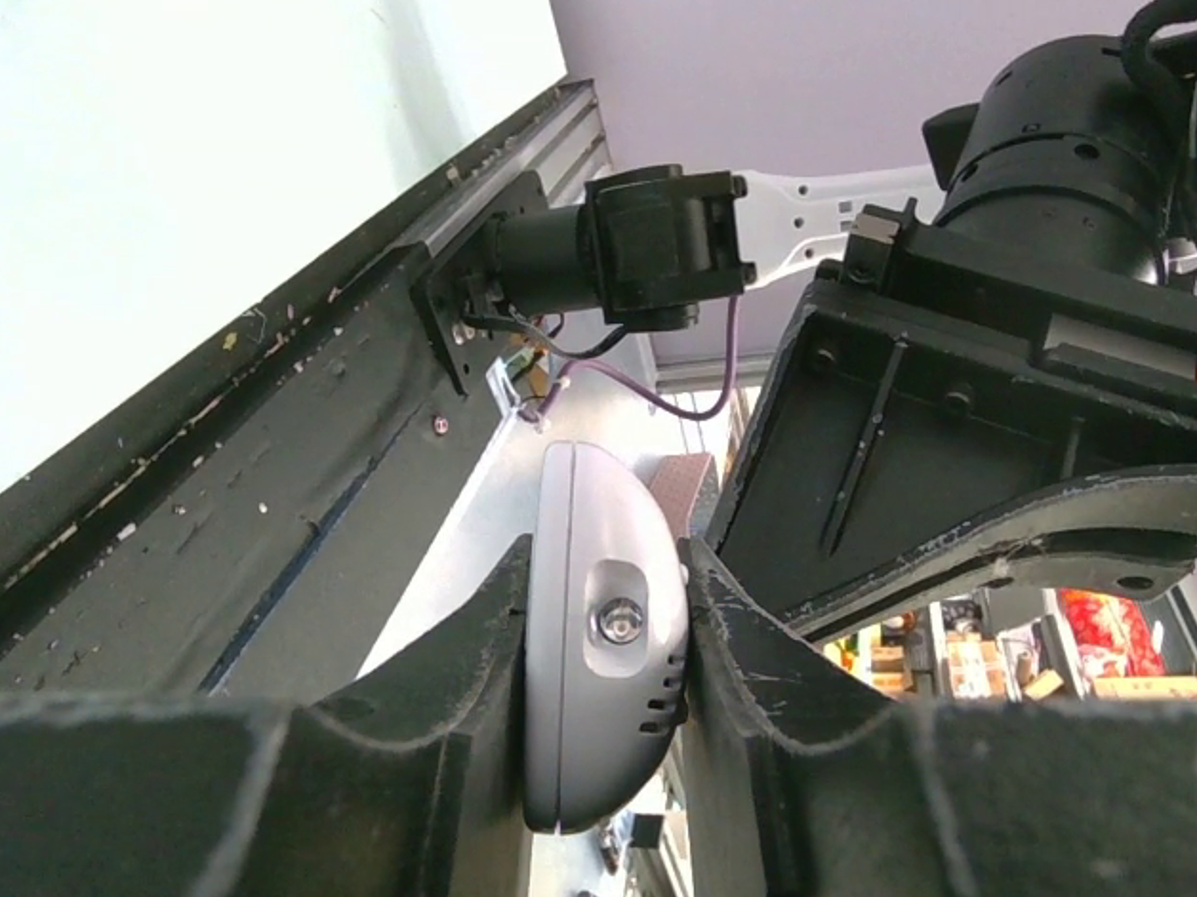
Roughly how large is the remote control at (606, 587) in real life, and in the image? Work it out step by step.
Real span ≈ 4.1 cm
Edge pixels: (606, 452), (606, 816)
Apparent span = 816 - 452 = 364 px
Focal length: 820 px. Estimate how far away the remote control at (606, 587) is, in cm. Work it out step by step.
Depth = focal length × real span / apparent span = 820 × 4.1 / 364 = 9.2 cm
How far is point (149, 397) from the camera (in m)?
0.266
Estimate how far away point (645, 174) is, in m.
0.443
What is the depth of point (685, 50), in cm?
69.6
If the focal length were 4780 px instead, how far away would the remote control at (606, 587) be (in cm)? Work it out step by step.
Depth = focal length × real span / apparent span = 4780 × 4.1 / 364 = 53.8 cm
